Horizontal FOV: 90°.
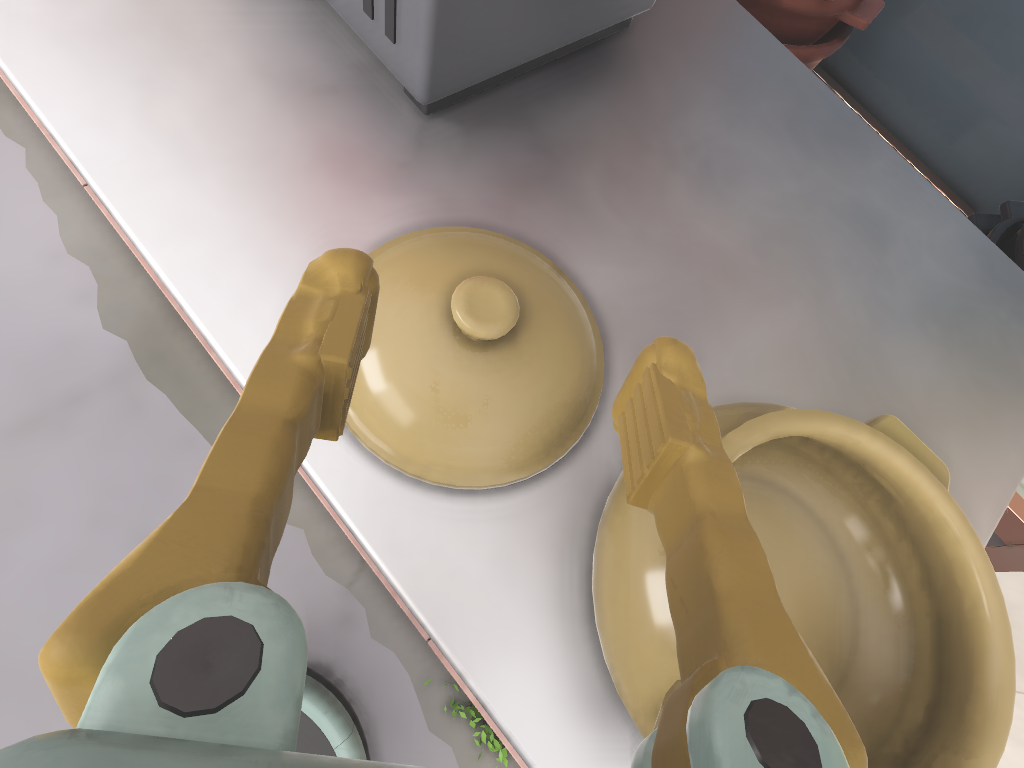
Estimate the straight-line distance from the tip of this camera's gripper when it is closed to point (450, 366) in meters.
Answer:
0.100

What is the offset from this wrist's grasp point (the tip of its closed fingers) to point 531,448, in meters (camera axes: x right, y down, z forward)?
(0.011, 0.041, 0.109)

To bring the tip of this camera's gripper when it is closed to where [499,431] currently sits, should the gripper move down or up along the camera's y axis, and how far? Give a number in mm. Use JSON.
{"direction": "down", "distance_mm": 32}

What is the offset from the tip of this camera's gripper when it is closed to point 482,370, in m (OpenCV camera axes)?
(-0.012, 0.004, 0.099)

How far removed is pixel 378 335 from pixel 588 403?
0.110m

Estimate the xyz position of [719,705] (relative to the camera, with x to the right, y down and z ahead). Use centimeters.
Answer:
(2.5, 3.9, 6.2)

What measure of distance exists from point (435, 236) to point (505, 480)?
132 mm

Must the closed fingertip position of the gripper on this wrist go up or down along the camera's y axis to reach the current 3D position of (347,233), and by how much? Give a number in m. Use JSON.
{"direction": "up", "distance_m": 0.073}

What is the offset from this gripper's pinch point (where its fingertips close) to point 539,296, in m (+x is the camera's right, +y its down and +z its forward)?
(0.016, -0.034, 0.123)

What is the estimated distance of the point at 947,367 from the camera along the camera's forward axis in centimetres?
35.1

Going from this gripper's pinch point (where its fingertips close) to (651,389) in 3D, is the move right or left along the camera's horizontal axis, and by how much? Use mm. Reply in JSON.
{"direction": "right", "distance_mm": 35}

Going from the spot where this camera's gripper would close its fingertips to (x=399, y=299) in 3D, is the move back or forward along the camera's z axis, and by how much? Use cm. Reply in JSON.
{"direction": "forward", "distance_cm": 10.6}

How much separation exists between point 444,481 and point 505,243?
131 millimetres

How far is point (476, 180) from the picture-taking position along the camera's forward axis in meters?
0.316

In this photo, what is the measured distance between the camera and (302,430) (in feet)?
0.289

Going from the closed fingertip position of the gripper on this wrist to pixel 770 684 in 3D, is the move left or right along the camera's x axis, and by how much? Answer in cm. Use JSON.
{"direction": "right", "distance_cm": 3.5}

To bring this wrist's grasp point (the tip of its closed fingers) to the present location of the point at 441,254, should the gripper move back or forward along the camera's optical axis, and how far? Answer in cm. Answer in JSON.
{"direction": "forward", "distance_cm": 12.1}

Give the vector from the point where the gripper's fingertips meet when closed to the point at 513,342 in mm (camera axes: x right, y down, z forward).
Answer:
(2, -10, 107)

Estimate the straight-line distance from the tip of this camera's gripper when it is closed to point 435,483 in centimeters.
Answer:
12.2

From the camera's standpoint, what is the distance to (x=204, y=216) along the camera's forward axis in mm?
268
